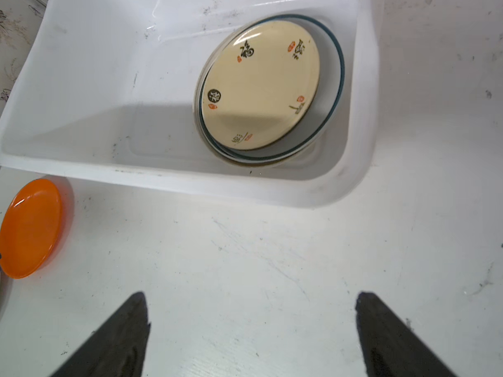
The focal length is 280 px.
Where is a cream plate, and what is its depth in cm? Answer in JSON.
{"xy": [262, 80], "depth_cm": 33.3}
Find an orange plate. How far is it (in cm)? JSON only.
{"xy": [34, 216], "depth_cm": 47.9}
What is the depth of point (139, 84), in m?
0.481
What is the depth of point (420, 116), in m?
0.296
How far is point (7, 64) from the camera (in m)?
0.634
